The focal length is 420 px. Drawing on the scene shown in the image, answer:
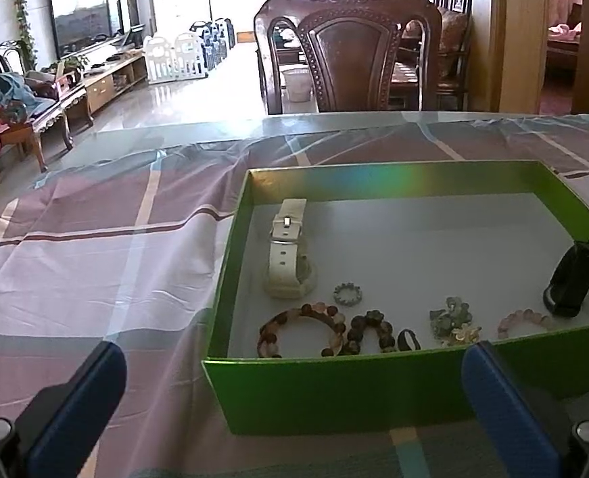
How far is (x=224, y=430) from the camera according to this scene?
0.231 metres

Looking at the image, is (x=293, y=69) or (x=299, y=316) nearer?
(x=299, y=316)

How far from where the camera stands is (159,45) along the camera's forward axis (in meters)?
4.316

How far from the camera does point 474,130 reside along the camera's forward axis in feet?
1.974

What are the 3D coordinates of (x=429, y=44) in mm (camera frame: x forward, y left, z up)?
(882, -323, 464)

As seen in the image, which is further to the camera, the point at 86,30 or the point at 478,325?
the point at 86,30

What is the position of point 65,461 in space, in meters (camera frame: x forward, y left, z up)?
(0.069, 0.048, -0.048)

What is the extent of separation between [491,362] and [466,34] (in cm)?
269.3

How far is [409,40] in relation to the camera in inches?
105.92

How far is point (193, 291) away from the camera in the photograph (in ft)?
1.081

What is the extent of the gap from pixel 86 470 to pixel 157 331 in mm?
124

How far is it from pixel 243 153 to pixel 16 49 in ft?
11.589

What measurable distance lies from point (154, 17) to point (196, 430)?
600.2cm

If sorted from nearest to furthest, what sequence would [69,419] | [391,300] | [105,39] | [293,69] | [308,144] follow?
1. [69,419]
2. [391,300]
3. [308,144]
4. [293,69]
5. [105,39]

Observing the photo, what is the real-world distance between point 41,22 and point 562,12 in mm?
6645

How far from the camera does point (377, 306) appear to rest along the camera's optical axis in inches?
12.08

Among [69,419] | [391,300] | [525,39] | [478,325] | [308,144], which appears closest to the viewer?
[69,419]

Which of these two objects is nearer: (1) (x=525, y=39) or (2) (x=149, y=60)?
(1) (x=525, y=39)

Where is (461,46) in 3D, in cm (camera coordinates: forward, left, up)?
(226.9, -105.5, 120.1)

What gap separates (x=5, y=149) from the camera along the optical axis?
2.632 meters

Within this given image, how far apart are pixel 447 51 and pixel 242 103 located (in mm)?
1782

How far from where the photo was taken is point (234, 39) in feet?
16.893

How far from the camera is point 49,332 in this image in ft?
0.984
